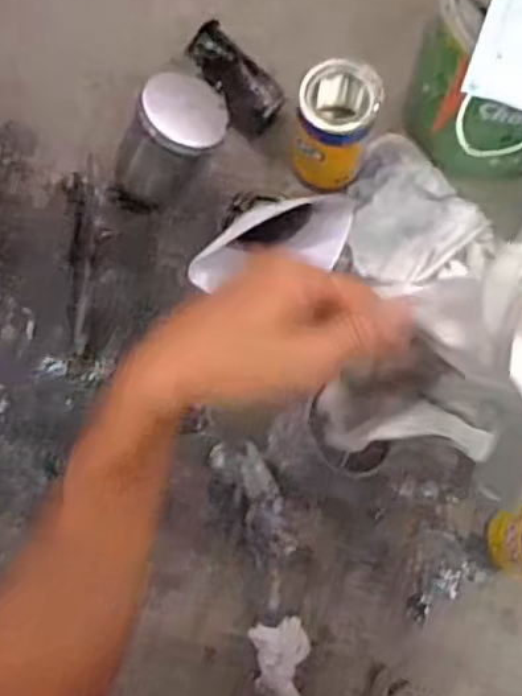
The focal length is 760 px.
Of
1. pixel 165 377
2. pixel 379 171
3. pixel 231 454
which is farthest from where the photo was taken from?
pixel 379 171

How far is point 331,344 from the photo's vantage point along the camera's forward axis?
1.184 feet

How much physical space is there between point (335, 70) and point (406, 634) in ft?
1.687

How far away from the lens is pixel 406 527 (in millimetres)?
714

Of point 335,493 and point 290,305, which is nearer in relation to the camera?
point 290,305

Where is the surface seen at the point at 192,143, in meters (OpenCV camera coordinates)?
(-0.059, -0.175, 0.652)

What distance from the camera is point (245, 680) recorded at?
2.276ft

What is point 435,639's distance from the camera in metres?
0.707

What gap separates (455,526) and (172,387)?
44.7 centimetres

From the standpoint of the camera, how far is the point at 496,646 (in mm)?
707

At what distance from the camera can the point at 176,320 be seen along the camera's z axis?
36.7 centimetres

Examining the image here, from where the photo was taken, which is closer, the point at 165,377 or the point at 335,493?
the point at 165,377

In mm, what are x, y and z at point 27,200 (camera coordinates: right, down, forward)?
(-244, -155, 799)

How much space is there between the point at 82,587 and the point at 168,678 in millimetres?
389

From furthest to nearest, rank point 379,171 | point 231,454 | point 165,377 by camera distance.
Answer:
point 379,171
point 231,454
point 165,377

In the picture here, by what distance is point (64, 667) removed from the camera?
0.388m

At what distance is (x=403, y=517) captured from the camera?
71.4cm

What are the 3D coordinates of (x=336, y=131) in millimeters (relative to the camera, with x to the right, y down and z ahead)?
(67, -192, 676)

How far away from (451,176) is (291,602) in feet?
1.447

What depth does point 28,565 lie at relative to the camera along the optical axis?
380mm

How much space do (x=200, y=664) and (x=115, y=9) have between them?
26.85 inches

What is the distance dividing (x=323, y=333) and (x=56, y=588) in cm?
18.2

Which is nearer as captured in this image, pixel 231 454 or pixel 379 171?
pixel 231 454
